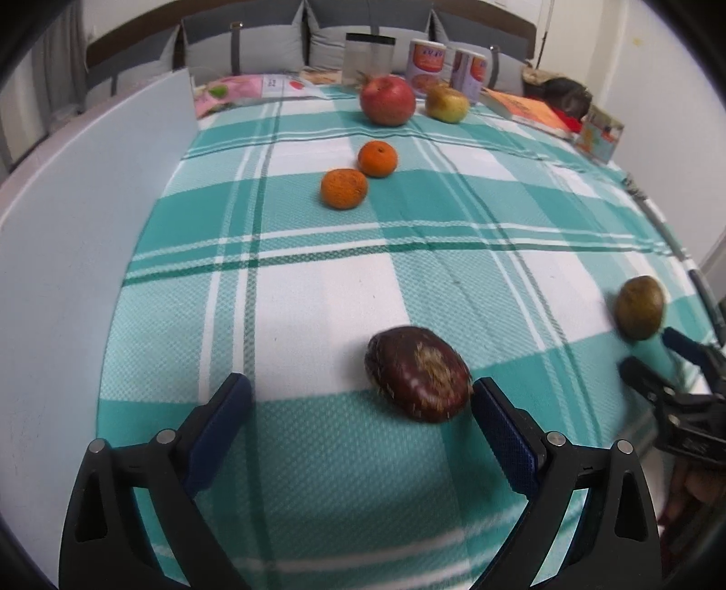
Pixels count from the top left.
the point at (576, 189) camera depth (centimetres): 26.3
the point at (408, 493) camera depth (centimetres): 9.0
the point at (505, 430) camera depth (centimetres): 7.9
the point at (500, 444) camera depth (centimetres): 8.1
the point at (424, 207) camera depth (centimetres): 19.2
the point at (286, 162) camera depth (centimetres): 22.1
